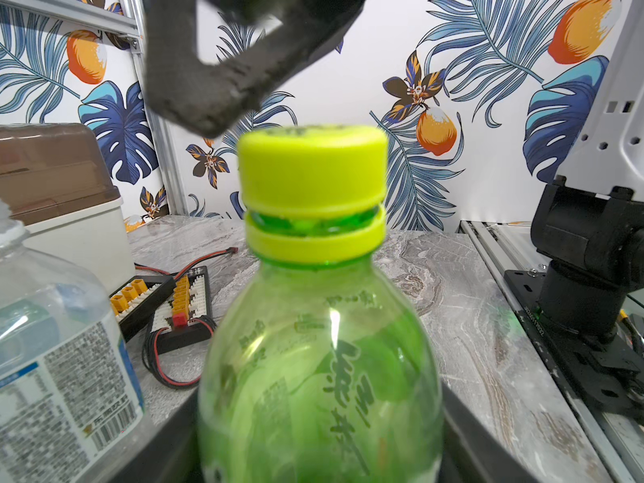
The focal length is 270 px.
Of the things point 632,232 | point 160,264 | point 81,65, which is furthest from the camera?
point 81,65

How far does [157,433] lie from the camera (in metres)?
0.074

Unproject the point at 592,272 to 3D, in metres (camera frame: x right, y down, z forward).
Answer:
(0.253, 0.027, 0.252)

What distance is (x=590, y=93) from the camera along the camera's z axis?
0.461 metres

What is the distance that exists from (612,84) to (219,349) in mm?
345

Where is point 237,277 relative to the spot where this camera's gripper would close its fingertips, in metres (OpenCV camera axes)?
(-0.127, 0.004, 0.309)

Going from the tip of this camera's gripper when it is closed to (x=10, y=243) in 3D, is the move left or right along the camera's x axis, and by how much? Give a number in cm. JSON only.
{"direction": "left", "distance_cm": 13.5}

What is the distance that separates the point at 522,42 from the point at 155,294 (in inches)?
26.70

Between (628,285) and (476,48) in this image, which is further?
(476,48)

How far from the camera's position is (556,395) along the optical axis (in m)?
0.244

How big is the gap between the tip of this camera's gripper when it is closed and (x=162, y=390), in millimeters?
224

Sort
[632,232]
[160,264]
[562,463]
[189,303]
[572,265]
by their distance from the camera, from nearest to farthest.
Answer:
[562,463] → [632,232] → [572,265] → [189,303] → [160,264]

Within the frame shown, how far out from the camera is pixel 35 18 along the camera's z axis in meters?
0.439

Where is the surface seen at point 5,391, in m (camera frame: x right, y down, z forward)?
(-0.135, 0.060, 0.119)

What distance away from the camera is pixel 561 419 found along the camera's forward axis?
22.6cm

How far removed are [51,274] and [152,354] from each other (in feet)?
0.563

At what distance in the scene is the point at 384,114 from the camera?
1.801 feet

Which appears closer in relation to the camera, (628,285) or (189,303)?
(628,285)

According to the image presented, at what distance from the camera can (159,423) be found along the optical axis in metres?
0.226

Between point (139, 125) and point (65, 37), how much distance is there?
189 mm

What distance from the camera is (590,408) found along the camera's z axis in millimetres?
233

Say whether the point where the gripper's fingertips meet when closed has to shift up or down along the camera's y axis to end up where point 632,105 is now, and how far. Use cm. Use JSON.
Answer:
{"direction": "up", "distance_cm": 14.7}

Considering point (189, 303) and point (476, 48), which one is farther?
point (476, 48)

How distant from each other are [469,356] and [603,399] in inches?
3.88

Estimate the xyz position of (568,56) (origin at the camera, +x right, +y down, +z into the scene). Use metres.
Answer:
(0.423, -0.298, 0.446)

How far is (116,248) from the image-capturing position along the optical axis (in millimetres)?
340

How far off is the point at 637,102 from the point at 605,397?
0.225m
